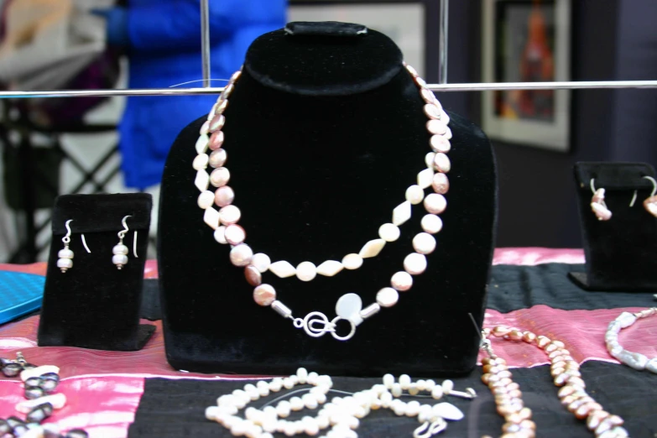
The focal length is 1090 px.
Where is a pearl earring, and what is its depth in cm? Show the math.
Pixel: (122, 247)
Edge pixels: (118, 268), (128, 215)
Apparent size = sqrt((128 - 118)^2 + (268 - 215)^2) = 54 px
True size ≈ 3.1 cm
Distance from the camera = focal length * true size / apparent size = 1090 * 3.1 / 54 = 62.6 cm
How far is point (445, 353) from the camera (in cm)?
57.4
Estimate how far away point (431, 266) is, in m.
0.575
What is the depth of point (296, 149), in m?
0.585
